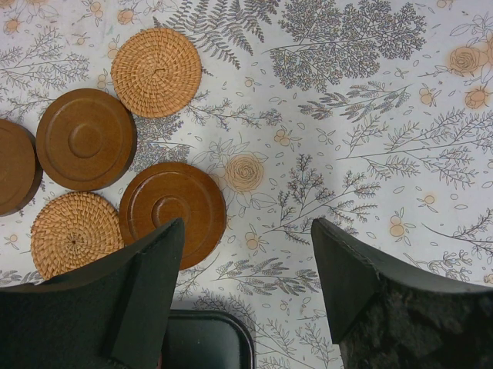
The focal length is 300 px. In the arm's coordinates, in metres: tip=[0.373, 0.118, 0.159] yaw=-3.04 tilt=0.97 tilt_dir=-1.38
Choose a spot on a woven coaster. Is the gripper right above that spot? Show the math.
Woven coaster: at (156, 68)
Where the gripper would land: (268, 220)
Error right in the picture ≈ -0.117 m
Error up in the picture ≈ 0.160 m
Picture right, in the arm's axes = (cos(yaw), sin(yaw)) = (cos(-3.04), sin(-3.04)) = (-0.995, -0.101)
Picture up, in the arm's axes = (-sin(yaw), cos(yaw)) = (0.101, -0.995)
Move = error right × picture right + error up × picture up = -0.117 × (-0.995, -0.101) + 0.160 × (0.101, -0.995) = (0.133, -0.147) m
Target = tip + move = (0.373, 0.118) + (0.133, -0.147) = (0.506, -0.029) m
Length of the move = √(0.133² + (-0.147)²) = 0.198 m
Lined up (within 0.02 m)? 0.198 ≥ 0.02, so no
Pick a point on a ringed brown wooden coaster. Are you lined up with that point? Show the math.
Ringed brown wooden coaster: at (21, 172)
Where the gripper would land: (268, 220)
Error right in the picture ≈ -0.268 m
Error up in the picture ≈ 0.050 m
Picture right, in the arm's axes = (cos(yaw), sin(yaw)) = (cos(-3.04), sin(-3.04)) = (-0.995, -0.101)
Picture up, in the arm's axes = (-sin(yaw), cos(yaw)) = (0.101, -0.995)
Move = error right × picture right + error up × picture up = -0.268 × (-0.995, -0.101) + 0.050 × (0.101, -0.995) = (0.272, -0.023) m
Target = tip + move = (0.373, 0.118) + (0.272, -0.023) = (0.645, 0.095) m
Length of the move = √(0.272² + (-0.023)²) = 0.273 m
Lined up (within 0.02 m)? 0.273 ≥ 0.02, so no
